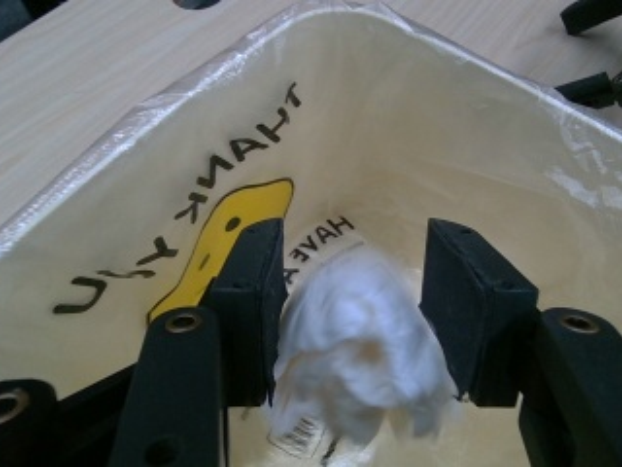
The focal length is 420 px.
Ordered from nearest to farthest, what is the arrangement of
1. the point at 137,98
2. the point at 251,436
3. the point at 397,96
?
the point at 397,96 < the point at 251,436 < the point at 137,98

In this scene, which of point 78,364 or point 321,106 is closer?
point 78,364

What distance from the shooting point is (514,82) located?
131 mm

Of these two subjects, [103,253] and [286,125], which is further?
[286,125]

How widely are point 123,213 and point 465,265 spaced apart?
0.10m

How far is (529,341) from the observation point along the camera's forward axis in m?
0.08

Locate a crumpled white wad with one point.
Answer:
[356,351]

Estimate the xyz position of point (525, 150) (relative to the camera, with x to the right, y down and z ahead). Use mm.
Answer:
(73, -28, 141)

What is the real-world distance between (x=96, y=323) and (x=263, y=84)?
0.10 metres

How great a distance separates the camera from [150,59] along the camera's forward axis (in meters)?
0.35

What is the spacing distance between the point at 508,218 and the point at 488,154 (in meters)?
0.03

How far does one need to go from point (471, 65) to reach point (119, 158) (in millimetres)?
113

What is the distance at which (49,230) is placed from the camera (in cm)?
11.3

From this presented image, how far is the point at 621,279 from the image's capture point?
14.2 centimetres

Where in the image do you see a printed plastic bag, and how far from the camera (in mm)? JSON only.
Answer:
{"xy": [230, 154], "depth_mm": 156}

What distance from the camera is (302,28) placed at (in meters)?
0.14

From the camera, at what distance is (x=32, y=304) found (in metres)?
0.12

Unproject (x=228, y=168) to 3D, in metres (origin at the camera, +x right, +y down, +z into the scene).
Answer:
(-0.031, -0.025, 0.161)

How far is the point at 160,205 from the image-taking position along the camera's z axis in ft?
0.45
